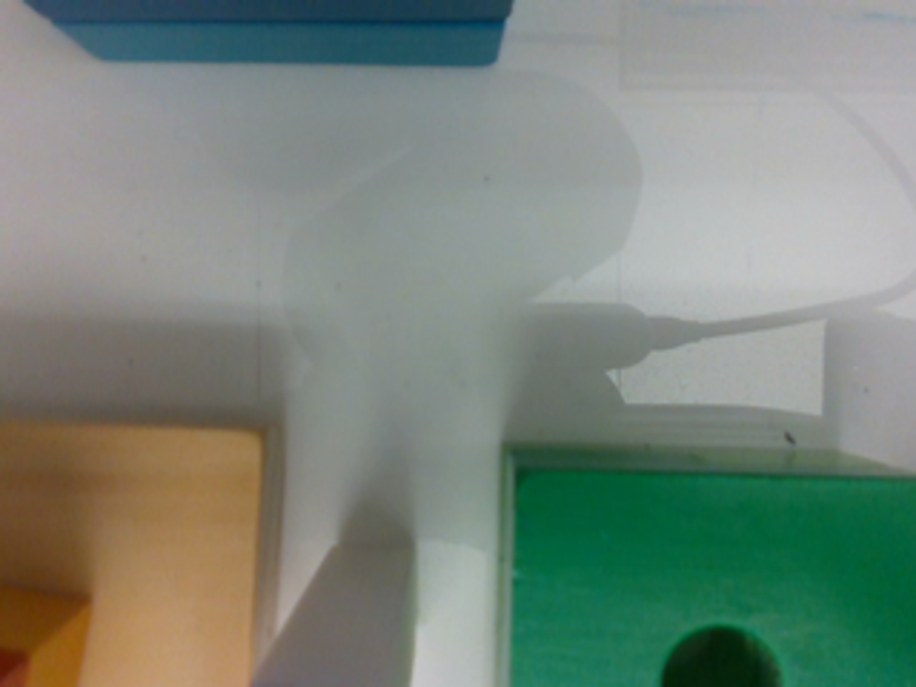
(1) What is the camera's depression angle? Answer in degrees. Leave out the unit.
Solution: 89
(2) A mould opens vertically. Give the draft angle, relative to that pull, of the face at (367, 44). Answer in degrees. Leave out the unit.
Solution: 1
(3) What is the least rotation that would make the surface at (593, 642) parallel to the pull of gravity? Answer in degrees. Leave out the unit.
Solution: 88
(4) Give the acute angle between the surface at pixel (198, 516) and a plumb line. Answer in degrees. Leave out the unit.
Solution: 86
